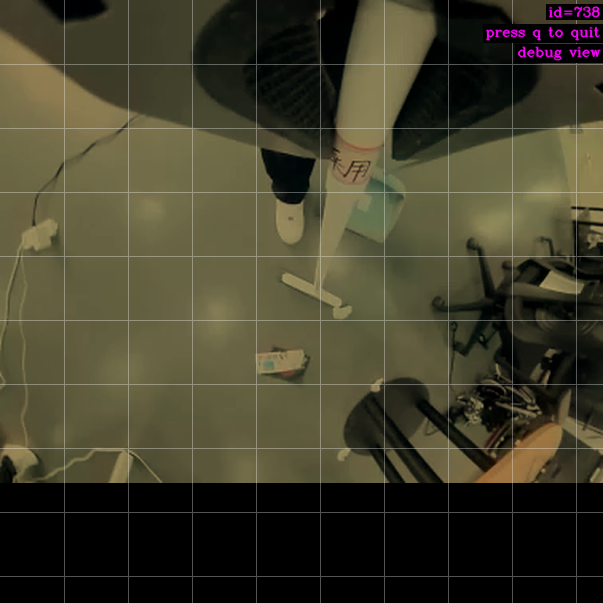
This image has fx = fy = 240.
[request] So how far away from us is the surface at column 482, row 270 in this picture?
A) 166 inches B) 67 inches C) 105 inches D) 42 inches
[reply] D) 42 inches
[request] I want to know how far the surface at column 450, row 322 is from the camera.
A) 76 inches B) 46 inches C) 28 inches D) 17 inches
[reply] B) 46 inches
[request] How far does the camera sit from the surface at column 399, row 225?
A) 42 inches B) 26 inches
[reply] A) 42 inches
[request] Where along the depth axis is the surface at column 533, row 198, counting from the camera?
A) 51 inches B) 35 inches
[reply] A) 51 inches
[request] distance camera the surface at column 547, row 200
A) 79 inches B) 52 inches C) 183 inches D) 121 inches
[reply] B) 52 inches
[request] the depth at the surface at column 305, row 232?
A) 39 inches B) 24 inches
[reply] A) 39 inches
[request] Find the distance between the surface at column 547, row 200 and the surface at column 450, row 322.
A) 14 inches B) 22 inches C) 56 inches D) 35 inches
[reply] C) 56 inches
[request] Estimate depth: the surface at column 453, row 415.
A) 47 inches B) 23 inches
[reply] A) 47 inches
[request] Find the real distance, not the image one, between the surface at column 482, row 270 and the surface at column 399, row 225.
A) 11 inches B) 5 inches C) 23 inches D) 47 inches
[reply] C) 23 inches
